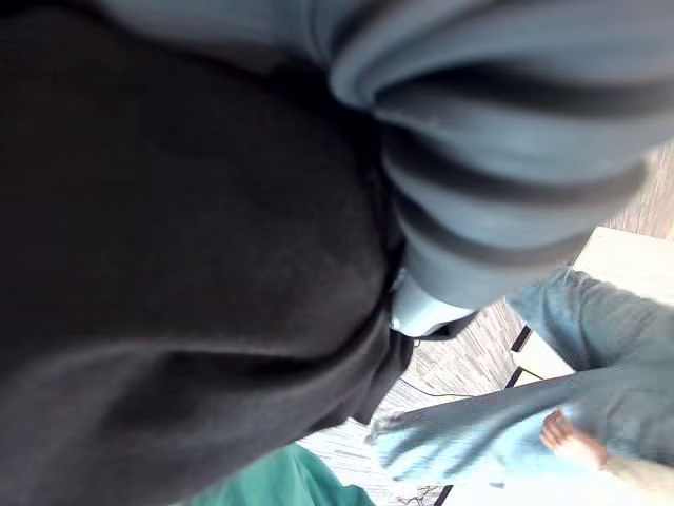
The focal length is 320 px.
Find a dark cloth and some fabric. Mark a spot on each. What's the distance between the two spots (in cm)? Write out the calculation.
Dark cloth: at (195, 263), depth ≈ 6.5 cm
Fabric: at (612, 334), depth ≈ 65.4 cm
Offset across the image ≈ 59.7 cm
Depth offset = 65.4 − 6.5 = 58.9 cm
Distance = √(offset across the image² + depth offset²) = √(59.7² + 58.9²) = 83.9 cm
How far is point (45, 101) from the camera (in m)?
0.06
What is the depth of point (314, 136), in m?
0.08
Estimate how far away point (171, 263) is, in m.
0.06
